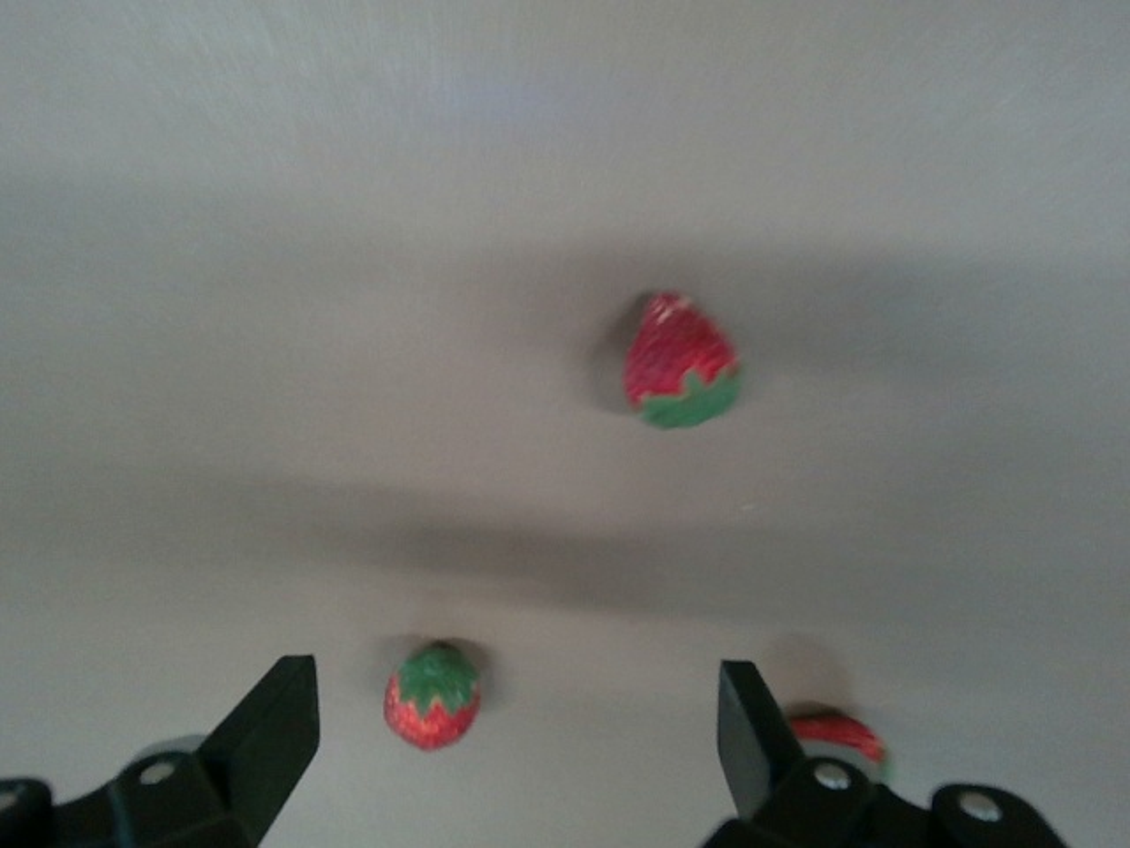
Q: Check whether the strawberry @ (680, 370) measures more than 1 cm from side to side. True or false?
A: True
